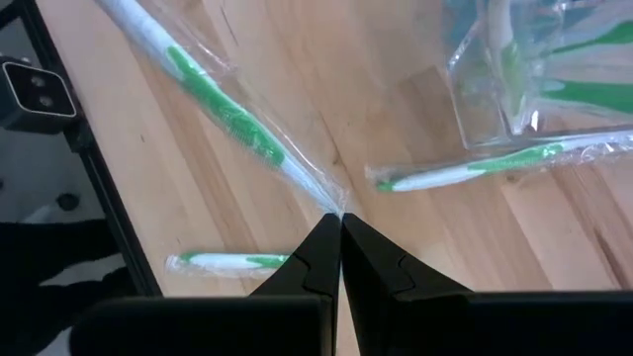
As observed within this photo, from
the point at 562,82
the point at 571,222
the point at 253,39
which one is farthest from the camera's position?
the point at 253,39

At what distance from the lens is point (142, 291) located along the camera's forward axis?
10.72 inches

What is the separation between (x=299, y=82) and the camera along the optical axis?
24.6 cm

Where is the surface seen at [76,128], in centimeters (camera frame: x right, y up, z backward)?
(-20.6, 4.1, -27.7)

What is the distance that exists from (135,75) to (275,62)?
0.407 feet

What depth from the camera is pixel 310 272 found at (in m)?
0.067

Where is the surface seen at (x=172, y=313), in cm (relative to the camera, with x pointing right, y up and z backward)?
(-1.6, -1.5, -3.6)

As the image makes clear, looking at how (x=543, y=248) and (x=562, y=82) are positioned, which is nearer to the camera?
(x=562, y=82)

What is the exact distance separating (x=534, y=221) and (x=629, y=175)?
0.063 meters

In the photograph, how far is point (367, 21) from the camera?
235mm

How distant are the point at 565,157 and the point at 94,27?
0.384 m

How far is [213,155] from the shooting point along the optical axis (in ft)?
0.854

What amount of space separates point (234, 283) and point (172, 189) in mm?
93

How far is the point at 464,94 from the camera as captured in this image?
223 millimetres

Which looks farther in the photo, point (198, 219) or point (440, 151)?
point (198, 219)

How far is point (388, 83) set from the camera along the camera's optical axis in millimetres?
233

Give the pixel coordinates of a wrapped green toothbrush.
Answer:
(214, 99)

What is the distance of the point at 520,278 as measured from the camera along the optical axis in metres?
0.218
